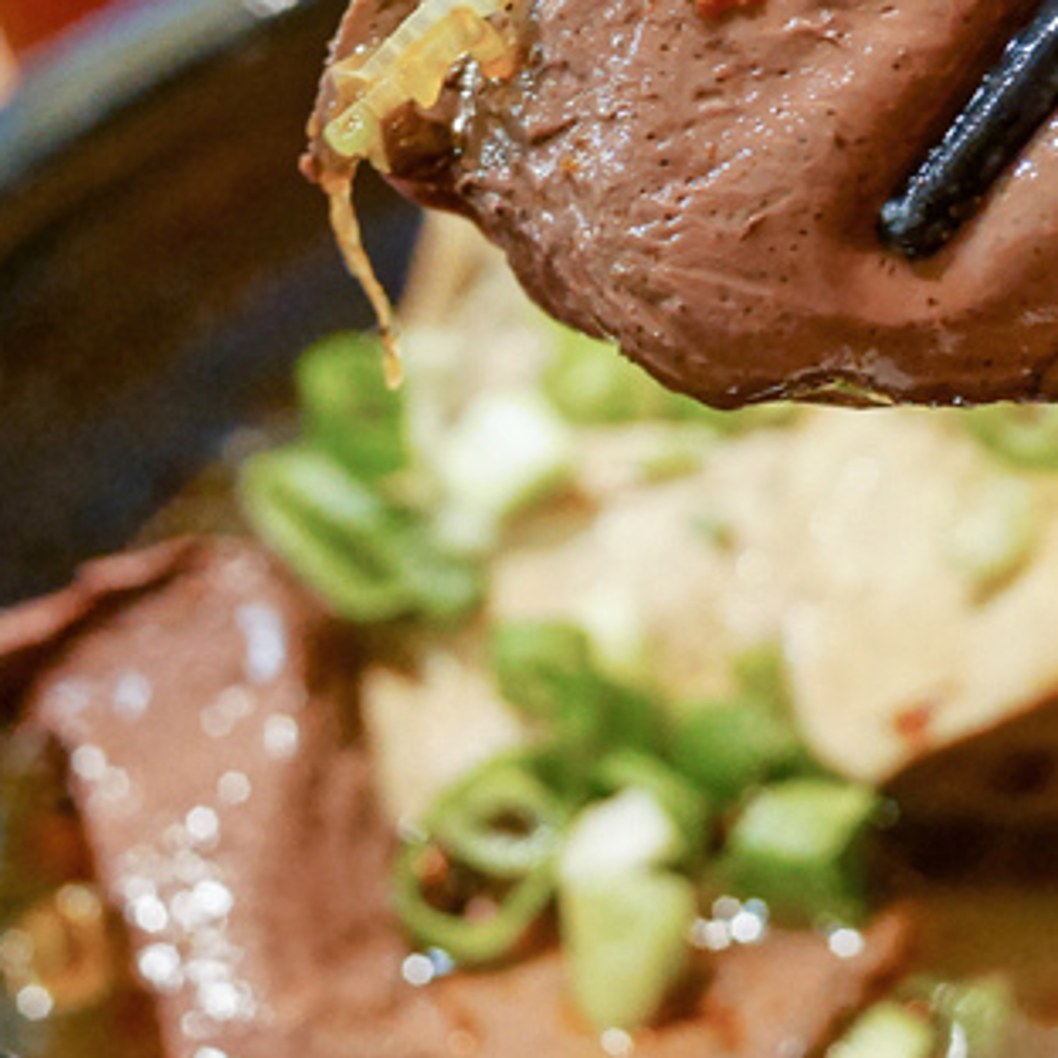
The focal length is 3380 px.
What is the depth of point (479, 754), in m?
0.232
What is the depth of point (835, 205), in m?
0.168
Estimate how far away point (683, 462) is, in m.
0.239
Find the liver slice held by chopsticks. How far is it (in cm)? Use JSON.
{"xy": [832, 28], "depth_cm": 16.7}
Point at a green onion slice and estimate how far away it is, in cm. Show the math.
Pixel: (350, 540)
Endpoints: (242, 466), (466, 615)
Size in pixels = sqrt((466 - 242)**2 + (615 - 466)**2) = 269 px
True size ~ 1.9 cm
Depth = focal length * true size / size in pixels = 3380 * 1.9 / 269 = 23.9 cm
